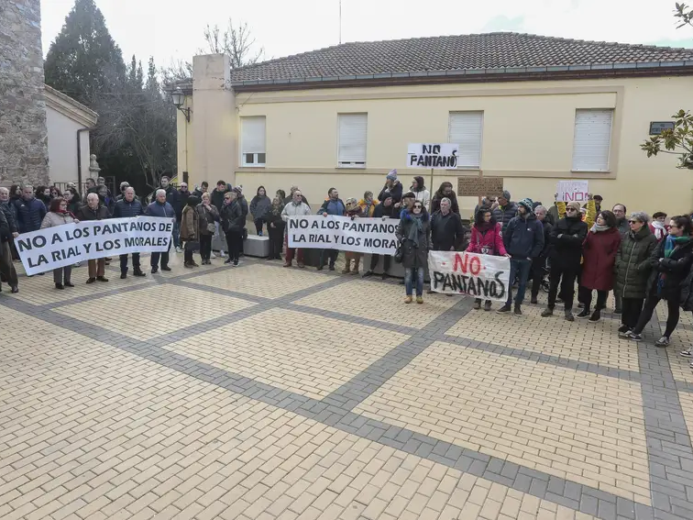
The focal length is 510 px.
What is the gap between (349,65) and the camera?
62.2 feet

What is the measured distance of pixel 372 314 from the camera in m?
8.55

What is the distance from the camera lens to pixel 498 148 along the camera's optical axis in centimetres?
1657

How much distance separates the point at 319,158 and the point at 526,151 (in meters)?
6.75

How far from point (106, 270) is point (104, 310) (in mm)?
3915

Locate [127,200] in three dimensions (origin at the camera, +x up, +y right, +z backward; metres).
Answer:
(1.30, -4.78, -10.82)

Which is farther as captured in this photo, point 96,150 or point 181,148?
point 96,150

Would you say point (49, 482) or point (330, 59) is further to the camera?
point (330, 59)

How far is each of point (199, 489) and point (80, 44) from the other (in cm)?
4433

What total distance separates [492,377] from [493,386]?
11.3 inches

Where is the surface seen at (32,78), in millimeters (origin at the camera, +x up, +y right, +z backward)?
(5502, -9509, -14755)

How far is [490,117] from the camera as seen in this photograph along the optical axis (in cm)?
1650

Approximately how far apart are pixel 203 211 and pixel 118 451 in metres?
8.52

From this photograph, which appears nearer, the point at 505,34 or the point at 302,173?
the point at 302,173

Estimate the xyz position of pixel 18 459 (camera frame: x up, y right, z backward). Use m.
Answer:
(-1.58, -2.60, -3.85)

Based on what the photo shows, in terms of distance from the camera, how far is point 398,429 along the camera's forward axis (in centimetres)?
467

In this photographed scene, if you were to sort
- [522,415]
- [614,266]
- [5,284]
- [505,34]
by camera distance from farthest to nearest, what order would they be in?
[505,34]
[5,284]
[614,266]
[522,415]

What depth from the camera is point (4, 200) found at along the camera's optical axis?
9691 mm

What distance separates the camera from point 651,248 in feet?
25.3

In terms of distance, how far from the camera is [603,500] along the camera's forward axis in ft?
12.6

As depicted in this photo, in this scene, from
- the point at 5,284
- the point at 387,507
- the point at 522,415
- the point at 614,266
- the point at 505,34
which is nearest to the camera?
the point at 387,507

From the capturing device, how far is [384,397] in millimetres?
5327

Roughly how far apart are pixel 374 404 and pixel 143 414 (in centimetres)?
223
